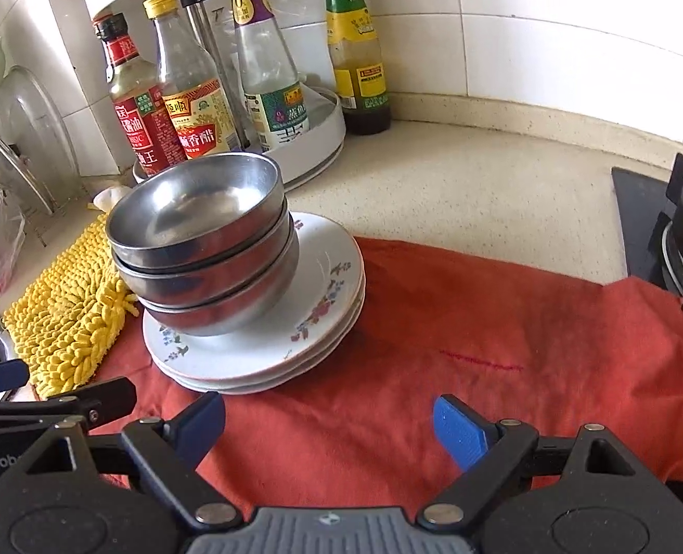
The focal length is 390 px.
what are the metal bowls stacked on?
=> white plates with a floral pattern
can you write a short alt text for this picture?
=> A robot gripper reaches over a kitchen counter with stacked dishes, a cloth and bottles.
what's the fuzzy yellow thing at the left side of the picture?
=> a chenille-style cleaning cloth or mitt
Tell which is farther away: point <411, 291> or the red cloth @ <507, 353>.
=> Point <411, 291>.
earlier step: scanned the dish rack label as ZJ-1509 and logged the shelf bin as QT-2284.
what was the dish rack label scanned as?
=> ZJ-1509
